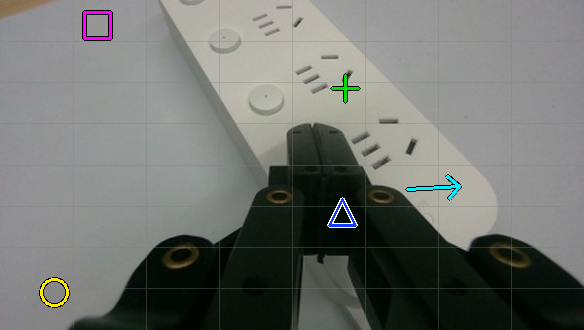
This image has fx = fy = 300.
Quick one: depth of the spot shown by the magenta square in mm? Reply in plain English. Depth: 205 mm.
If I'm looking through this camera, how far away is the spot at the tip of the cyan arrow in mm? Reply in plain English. 108 mm from the camera.
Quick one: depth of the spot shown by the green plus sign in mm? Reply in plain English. 132 mm.
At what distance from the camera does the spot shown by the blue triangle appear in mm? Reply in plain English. The camera is 82 mm from the spot shown by the blue triangle.
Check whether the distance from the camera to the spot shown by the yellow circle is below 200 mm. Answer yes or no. yes
